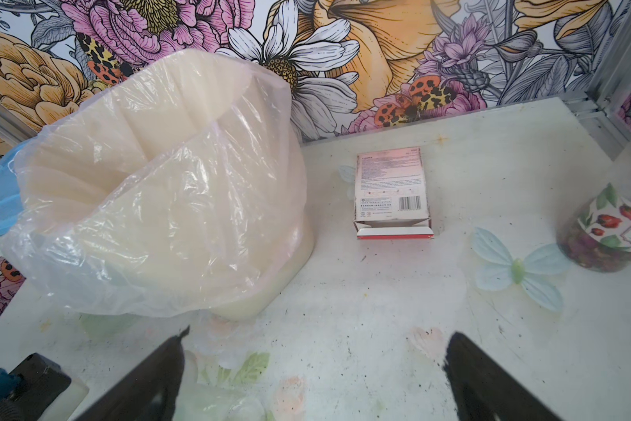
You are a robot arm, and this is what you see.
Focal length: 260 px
Compared with the jaws, the small carton at x=391, y=192 is off to the right.
The straight-line distance between the gripper tips and the moldy dried flower tea at x=593, y=248 is thirty-six centimetres.
In the pointing direction, the distance still to close between the jaws and the small carton at x=391, y=192 is twenty-eight centimetres.
